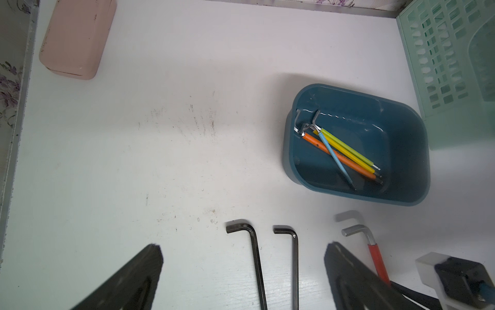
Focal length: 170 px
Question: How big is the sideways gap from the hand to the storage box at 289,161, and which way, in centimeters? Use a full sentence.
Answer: The left/right displacement of the storage box at 289,161 relative to the tool tip is 6.8 centimeters to the right.

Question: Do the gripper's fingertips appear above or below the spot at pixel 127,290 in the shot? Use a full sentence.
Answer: The gripper's fingertips appear above the spot at pixel 127,290 in the shot.

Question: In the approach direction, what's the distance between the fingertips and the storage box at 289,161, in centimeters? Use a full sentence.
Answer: The along-axis distance from the fingertips to the storage box at 289,161 works out to 16.6 centimeters.

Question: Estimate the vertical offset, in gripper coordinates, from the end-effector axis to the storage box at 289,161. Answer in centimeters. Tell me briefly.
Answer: Move 4.1 centimeters down.

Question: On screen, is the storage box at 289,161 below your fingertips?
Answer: No.

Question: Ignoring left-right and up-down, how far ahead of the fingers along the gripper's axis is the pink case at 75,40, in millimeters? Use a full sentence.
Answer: The forward distance from the fingertips along the gripper's pointing direction to the pink case at 75,40 is 265 millimeters.

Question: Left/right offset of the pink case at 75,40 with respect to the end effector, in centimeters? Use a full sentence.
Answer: The side offset from the fingertips to the pink case at 75,40 works out to 27.4 centimeters to the left.

